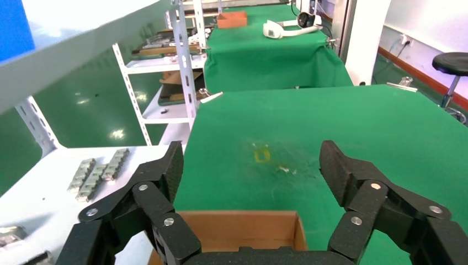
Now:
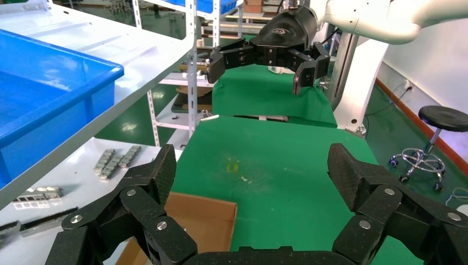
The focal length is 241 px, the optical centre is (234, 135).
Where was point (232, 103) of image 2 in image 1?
[229, 82]
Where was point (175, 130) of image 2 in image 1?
[166, 126]
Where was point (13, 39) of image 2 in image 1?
out of view
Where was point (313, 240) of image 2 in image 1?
hidden
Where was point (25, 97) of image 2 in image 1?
out of view
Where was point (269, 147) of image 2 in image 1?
[302, 120]
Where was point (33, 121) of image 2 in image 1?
out of view
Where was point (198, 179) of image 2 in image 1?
[218, 180]
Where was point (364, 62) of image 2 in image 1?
[368, 13]
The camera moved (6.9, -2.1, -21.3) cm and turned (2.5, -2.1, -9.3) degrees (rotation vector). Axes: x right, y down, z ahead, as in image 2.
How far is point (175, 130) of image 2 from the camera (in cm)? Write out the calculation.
Same point in image 1: (166, 126)
Lens distortion: small
Without the rotation = (166, 126) rotated by (-2.5, 2.1, 9.3) degrees = (177, 126)
Disparity in y = 126 − 130 = -4 px, too small to triangulate
Depth by eye ≈ 211.3 cm
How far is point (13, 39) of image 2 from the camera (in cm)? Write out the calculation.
Same point in image 1: out of view, so can't triangulate
Depth by eye ≈ 38.1 cm
